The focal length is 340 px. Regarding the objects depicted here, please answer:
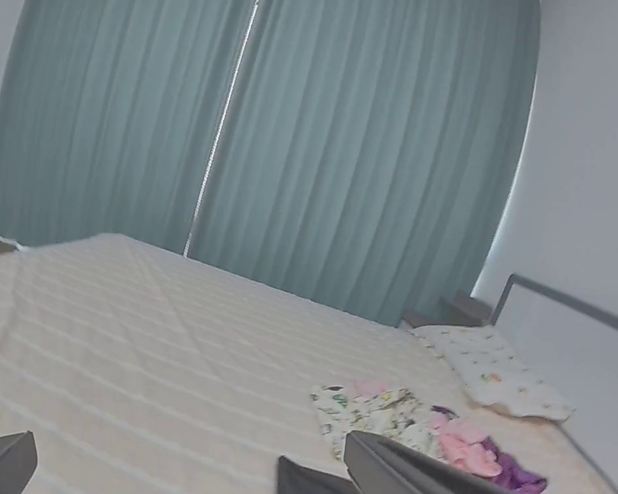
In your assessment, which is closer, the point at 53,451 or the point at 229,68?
the point at 53,451

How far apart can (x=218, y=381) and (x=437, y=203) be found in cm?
167.9

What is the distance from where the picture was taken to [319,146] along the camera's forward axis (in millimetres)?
1850

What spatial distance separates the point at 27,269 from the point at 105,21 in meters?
1.754

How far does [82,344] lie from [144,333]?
0.168 m

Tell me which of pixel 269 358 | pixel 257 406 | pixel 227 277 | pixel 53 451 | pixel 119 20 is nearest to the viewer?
pixel 53 451

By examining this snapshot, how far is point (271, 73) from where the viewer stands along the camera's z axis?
1.769 meters

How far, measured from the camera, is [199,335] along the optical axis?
0.818m

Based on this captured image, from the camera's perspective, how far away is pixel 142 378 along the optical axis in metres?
0.549

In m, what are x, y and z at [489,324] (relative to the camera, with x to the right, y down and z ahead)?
(0.945, 0.368, 1.729)

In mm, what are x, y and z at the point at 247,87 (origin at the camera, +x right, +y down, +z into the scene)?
(-290, -877, 1765)

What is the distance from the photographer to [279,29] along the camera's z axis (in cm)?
173.7

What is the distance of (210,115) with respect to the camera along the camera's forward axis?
69.47 inches

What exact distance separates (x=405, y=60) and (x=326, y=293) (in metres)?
1.367

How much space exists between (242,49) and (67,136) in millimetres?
1185

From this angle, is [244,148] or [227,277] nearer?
[227,277]

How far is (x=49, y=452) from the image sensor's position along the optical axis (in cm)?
29.8

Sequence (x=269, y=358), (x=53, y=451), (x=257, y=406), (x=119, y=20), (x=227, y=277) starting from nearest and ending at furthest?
(x=53, y=451)
(x=257, y=406)
(x=269, y=358)
(x=227, y=277)
(x=119, y=20)

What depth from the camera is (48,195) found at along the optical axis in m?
1.721

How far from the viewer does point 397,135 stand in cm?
188.4

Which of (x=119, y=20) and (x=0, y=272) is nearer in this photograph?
(x=0, y=272)

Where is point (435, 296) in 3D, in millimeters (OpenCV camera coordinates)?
(759, 276, 2058)

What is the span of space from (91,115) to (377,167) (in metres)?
1.684
